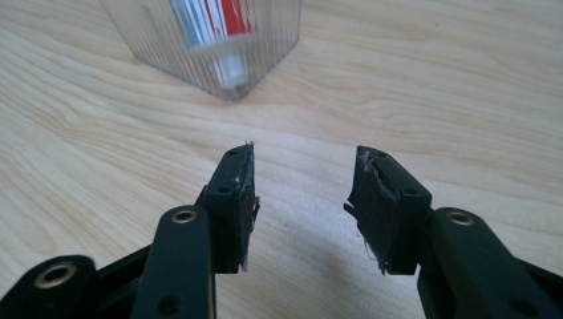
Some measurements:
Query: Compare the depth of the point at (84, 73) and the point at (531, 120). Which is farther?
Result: the point at (84, 73)
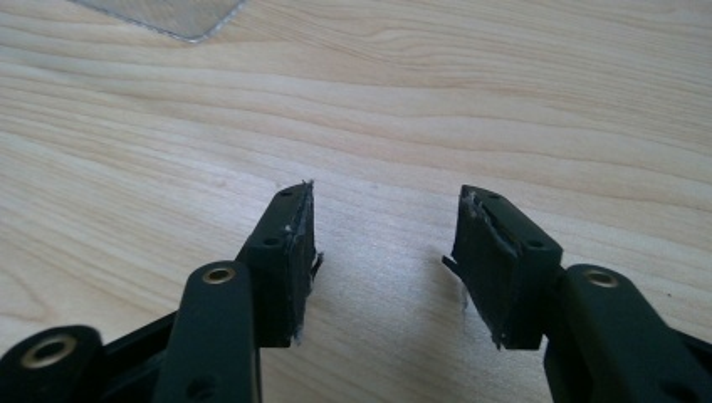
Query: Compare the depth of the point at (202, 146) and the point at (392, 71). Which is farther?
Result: the point at (392, 71)
